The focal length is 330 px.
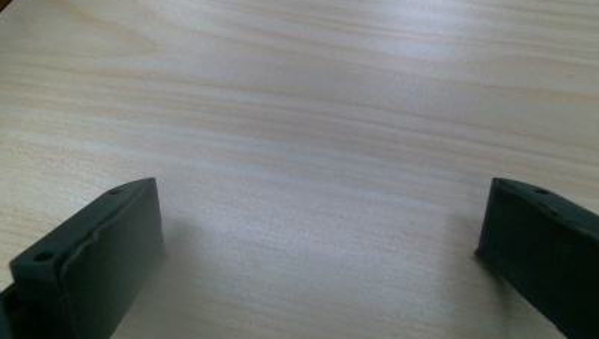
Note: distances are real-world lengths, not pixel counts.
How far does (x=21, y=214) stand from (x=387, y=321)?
11.6cm

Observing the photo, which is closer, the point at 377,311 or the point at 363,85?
the point at 377,311

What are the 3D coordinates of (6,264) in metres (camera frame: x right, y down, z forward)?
(-0.085, 0.028, 0.092)

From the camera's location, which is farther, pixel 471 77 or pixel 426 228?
pixel 471 77

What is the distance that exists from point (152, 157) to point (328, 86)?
6.9 cm

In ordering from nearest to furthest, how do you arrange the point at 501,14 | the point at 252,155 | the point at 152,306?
the point at 152,306, the point at 252,155, the point at 501,14

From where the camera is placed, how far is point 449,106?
122mm

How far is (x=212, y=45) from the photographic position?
13.3cm

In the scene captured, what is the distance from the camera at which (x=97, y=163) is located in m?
0.109

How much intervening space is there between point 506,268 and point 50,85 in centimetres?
16.2

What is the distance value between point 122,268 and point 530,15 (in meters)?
0.180

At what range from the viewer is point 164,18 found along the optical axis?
140 mm

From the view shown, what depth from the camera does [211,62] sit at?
0.423 feet

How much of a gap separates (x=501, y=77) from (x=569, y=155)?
0.122ft

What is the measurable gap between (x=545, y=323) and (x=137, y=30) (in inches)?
6.76

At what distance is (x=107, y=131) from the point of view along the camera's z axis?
0.376 feet

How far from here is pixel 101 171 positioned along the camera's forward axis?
0.108m

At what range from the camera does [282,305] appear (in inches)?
3.60

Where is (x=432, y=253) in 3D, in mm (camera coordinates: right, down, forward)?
(40, 25, 99)

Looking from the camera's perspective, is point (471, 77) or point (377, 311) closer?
point (377, 311)

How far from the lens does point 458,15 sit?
143 millimetres

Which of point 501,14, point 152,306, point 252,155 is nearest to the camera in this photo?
point 152,306

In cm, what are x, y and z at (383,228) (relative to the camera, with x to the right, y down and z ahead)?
(2.6, 1.8, 10.2)
